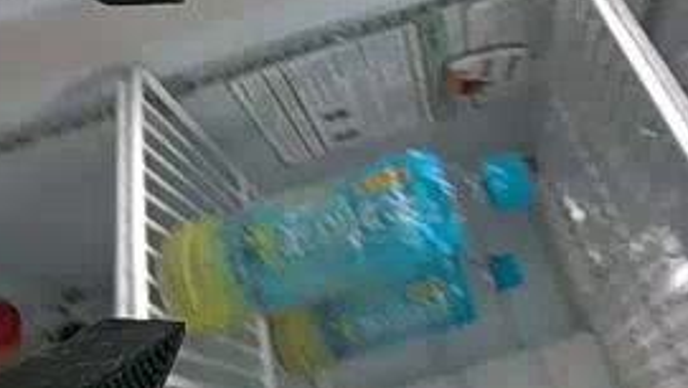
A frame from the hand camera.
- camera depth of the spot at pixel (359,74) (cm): 41
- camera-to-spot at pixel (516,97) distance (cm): 48
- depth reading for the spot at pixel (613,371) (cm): 50
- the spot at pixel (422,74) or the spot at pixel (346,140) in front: spot at pixel (422,74)
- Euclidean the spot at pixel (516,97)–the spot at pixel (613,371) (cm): 27
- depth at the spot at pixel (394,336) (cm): 44
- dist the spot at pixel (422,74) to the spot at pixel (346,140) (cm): 10
